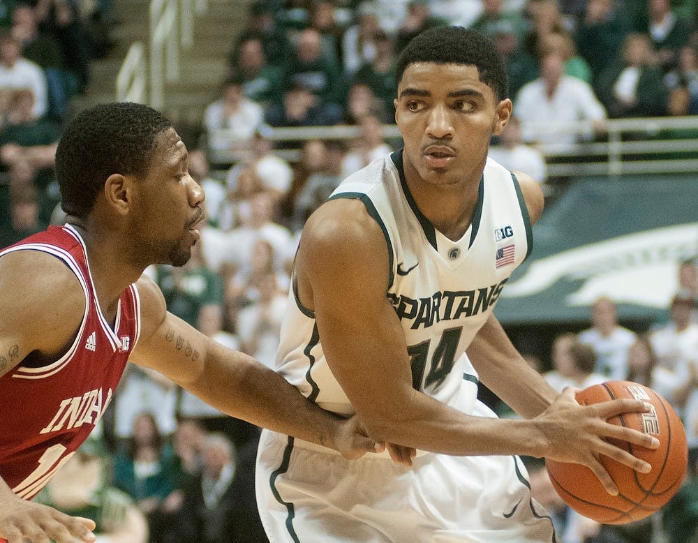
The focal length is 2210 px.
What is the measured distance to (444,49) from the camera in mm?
6633

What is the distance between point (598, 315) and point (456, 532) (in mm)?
8771

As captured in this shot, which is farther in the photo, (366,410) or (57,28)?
(57,28)

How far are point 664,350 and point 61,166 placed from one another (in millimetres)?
9690

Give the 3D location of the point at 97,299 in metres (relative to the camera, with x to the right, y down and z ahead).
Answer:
(-0.73, 0.08, 6.36)

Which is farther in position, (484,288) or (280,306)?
(280,306)

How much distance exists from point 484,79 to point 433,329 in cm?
87

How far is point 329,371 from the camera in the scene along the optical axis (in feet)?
23.9

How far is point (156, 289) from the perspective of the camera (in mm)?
7367

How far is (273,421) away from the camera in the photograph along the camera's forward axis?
7461mm

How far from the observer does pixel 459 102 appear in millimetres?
6672

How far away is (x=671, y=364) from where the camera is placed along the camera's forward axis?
15.3 metres

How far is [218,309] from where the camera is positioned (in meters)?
16.5

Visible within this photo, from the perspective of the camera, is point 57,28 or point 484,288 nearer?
point 484,288

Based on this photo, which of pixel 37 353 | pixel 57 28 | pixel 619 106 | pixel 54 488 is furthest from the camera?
pixel 57 28

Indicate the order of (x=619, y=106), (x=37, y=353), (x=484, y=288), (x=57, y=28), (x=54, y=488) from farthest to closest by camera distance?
(x=57, y=28), (x=619, y=106), (x=54, y=488), (x=484, y=288), (x=37, y=353)

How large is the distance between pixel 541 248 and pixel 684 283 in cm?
211

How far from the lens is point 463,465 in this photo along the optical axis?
24.7 ft

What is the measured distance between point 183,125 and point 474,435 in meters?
14.9

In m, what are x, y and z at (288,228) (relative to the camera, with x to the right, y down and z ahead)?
(-0.51, -0.36, 18.67)

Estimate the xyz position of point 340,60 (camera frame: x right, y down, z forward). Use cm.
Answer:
(-8, -216, 2258)

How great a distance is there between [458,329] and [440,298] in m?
0.29

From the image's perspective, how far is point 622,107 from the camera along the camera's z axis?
19766 mm
